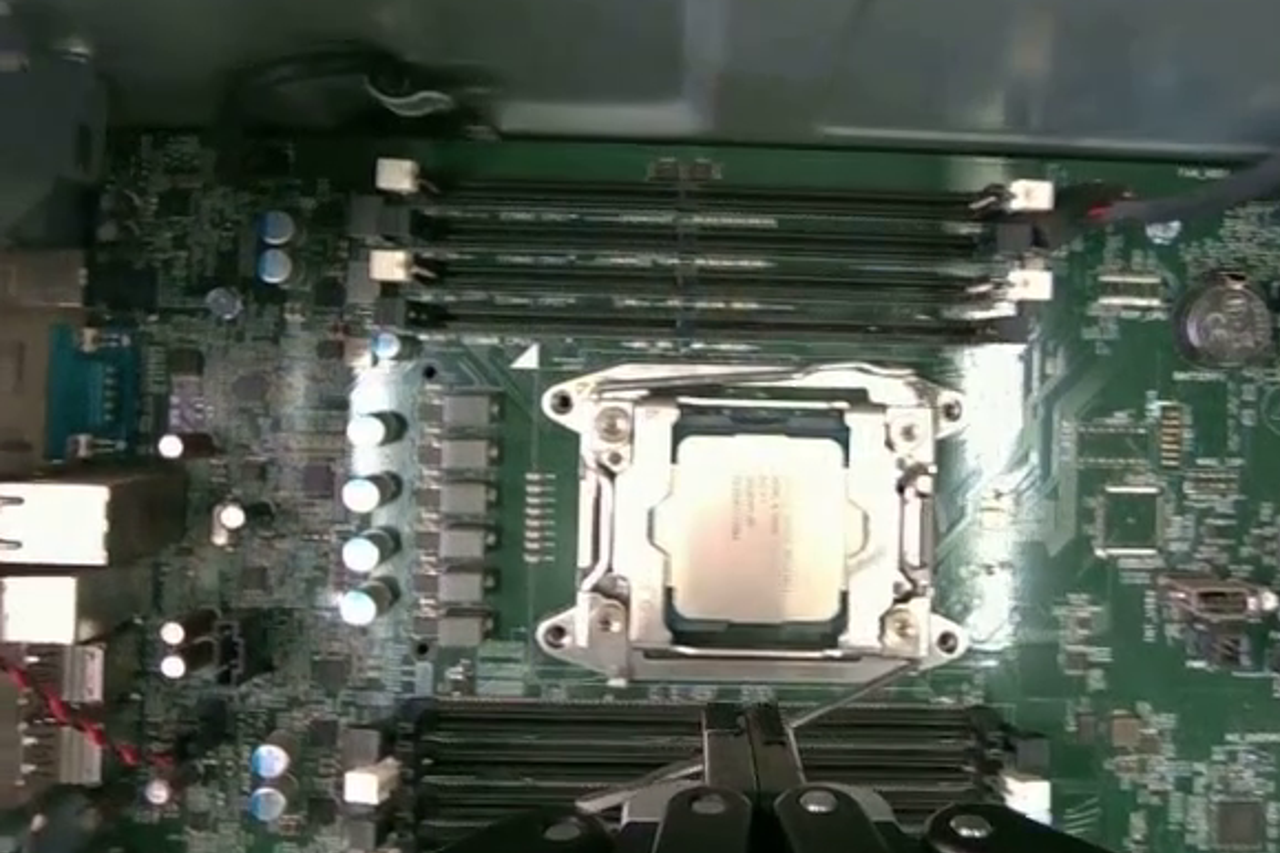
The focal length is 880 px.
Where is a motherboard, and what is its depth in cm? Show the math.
Position in the image: (458, 460)
Endpoints: (670, 146), (670, 761)
Size in pixels = 761 - 146 = 615 px
Physical size: about 14.5 cm
Depth = focal length * physical size / size in pixels = 880 * 14.5 / 615 = 20.7 cm
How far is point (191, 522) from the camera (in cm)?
20.7
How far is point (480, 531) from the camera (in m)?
0.202
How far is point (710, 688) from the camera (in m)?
0.208
